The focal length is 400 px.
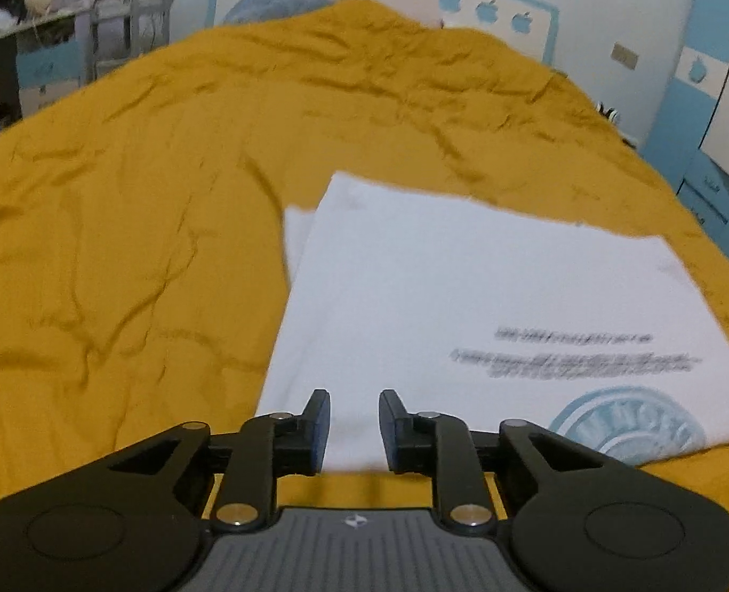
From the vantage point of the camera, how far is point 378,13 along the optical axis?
44.91 inches

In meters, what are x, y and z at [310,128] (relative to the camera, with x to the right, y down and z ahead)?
(-0.084, -0.267, 0.591)

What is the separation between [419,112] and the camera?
2.437 feet

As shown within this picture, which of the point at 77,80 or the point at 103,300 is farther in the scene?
the point at 77,80

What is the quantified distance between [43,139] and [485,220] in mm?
662

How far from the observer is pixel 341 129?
1.974 ft

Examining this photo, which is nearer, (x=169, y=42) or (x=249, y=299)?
(x=249, y=299)

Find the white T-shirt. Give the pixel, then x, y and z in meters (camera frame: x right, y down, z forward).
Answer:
(459, 294), at (0.076, -0.001, 0.314)

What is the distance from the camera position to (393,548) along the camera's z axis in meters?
0.053

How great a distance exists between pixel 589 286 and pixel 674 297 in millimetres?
161

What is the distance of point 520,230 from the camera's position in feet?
1.391

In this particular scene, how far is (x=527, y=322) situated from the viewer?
0.304m

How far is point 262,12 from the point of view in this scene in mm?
1076

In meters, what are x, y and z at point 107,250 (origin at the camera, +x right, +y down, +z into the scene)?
(-0.228, -0.042, 0.301)

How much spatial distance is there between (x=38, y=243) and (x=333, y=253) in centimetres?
29.2

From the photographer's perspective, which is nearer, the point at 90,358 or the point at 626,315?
the point at 90,358

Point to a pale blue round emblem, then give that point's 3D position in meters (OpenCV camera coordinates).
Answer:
(630, 428), at (0.187, 0.091, 0.222)

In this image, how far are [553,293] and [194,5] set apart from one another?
1.940 m

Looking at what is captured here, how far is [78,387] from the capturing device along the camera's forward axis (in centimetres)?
20.0

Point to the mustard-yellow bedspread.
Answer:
(113, 215)
